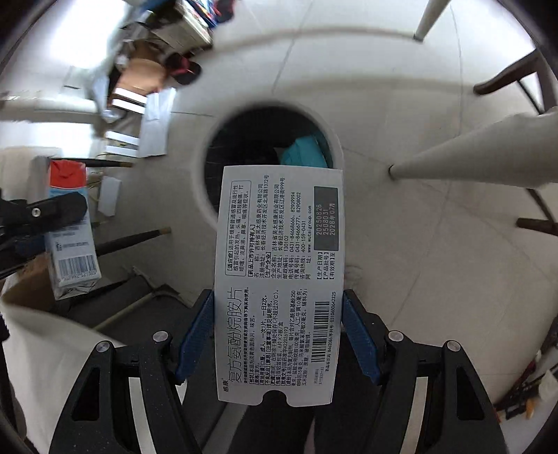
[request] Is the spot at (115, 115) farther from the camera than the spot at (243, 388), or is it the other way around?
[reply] The spot at (115, 115)
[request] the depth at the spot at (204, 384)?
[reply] 48.1 cm
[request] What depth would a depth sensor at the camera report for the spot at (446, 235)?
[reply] 50.2 cm
